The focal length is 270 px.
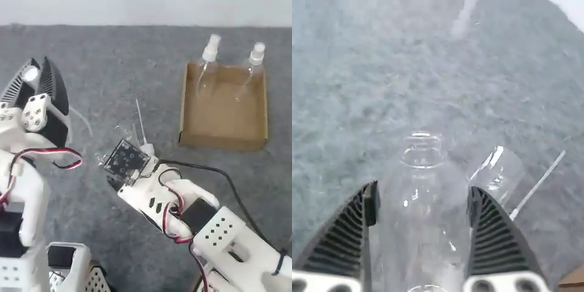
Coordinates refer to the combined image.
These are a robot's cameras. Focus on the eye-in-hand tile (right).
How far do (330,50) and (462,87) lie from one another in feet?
0.477

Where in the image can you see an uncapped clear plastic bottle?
(421,151)

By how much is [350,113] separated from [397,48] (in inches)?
4.13

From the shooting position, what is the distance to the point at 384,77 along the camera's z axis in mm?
287

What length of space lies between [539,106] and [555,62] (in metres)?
0.092

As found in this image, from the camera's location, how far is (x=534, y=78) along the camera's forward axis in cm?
34.4

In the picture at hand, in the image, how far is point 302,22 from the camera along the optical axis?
299 mm

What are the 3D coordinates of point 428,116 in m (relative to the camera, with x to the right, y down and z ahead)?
(-0.010, -0.030, 0.275)

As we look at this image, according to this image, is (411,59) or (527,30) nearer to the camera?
(411,59)

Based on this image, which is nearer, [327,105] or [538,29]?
[327,105]

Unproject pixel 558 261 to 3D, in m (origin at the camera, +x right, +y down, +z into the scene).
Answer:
(0.101, 0.096, 0.230)

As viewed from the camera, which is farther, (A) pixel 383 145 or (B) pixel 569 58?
(B) pixel 569 58

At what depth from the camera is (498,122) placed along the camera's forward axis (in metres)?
0.293

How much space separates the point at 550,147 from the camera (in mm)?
292

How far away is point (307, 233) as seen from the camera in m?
0.199

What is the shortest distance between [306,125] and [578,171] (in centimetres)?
26.6

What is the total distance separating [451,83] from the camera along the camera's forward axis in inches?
12.01

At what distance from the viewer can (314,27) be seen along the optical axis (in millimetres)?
299
